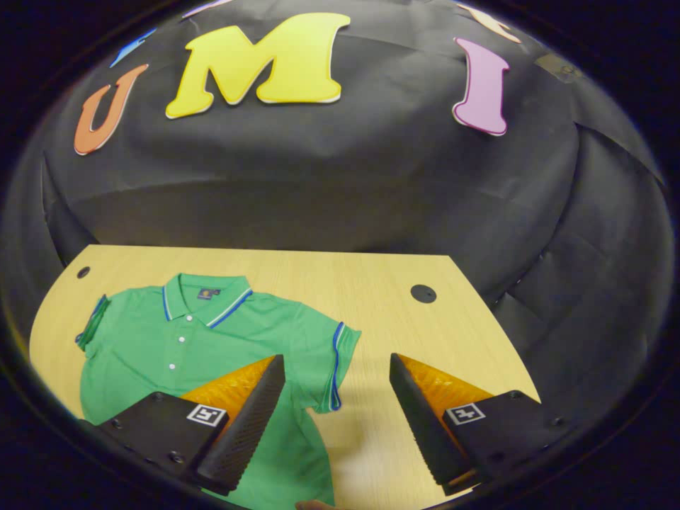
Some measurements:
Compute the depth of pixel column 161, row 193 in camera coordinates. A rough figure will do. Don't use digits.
three hundred seventy-one millimetres

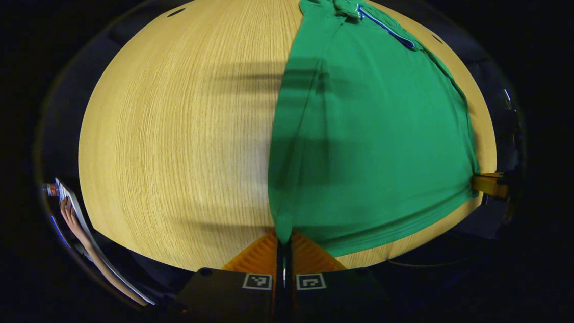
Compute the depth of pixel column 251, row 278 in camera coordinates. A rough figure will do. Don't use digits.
fifty-five millimetres

